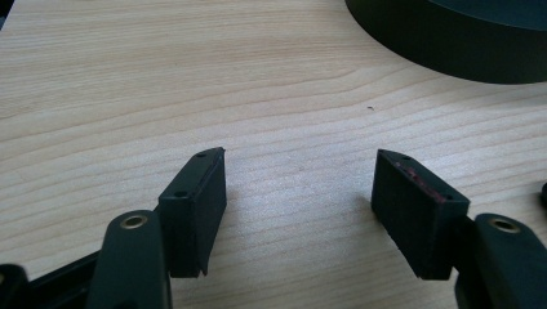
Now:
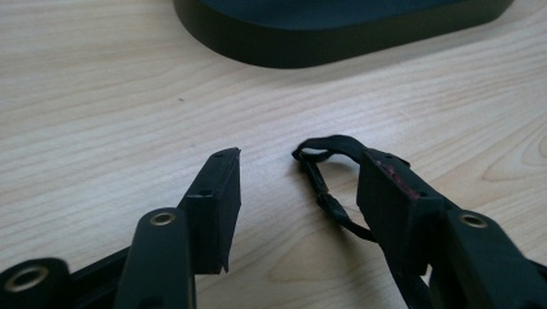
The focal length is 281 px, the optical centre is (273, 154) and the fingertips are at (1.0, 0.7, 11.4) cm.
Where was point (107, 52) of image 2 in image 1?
[281, 47]
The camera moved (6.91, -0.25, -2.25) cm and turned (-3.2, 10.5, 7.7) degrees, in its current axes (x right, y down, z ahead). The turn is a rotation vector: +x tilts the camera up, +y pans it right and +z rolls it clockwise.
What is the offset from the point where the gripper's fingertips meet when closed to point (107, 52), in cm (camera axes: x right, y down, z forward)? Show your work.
In image 1: (281, 47)
Lens distortion: small
With the camera's turn undone = (281, 47) rotated by (3.2, -10.5, -7.7) degrees = (213, 30)
Parallax in x = 213 - 107 = 106 px
Pixels from centre = 213 - 273 = -60 px
Depth = (focal length · move right - pixels from centre · move ahead) / parallax = (281 · 6.91 - (-60) · (-2.25)) / 106 = (1941.71 - 135) / 106 = 1806.71 / 106 = 17.0 cm
Right of the camera ≈ -10.2 cm
Down from the camera ≈ -6.3 cm
Offset = (right, down, depth) - fingertips = (-10.2, -6.3, 17.0) - (1.0, 0.7, 11.4) = (-11.2, -7.0, 5.6) cm
Between the fingers? no
